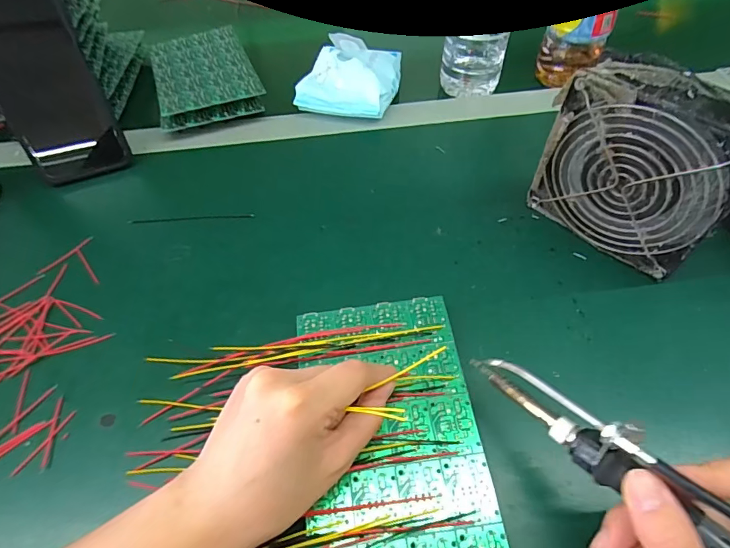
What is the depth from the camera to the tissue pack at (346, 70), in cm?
45.7
